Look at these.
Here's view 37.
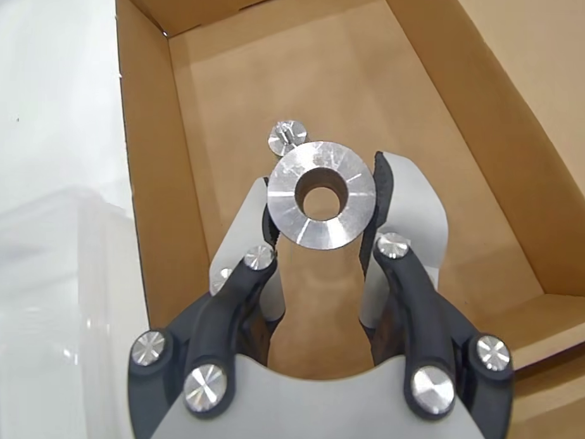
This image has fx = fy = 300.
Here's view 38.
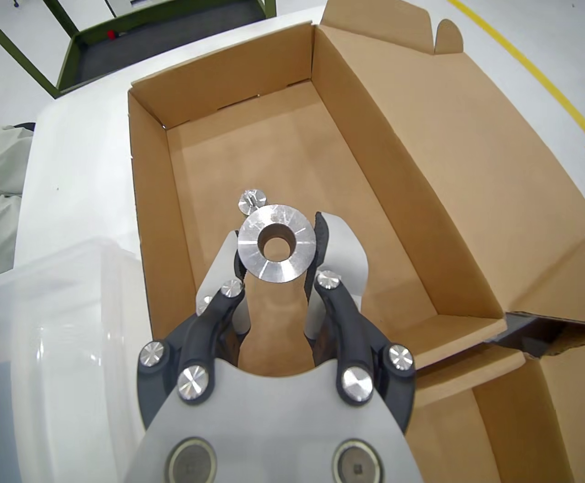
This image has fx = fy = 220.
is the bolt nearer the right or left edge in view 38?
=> Left
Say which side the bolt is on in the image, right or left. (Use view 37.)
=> Left
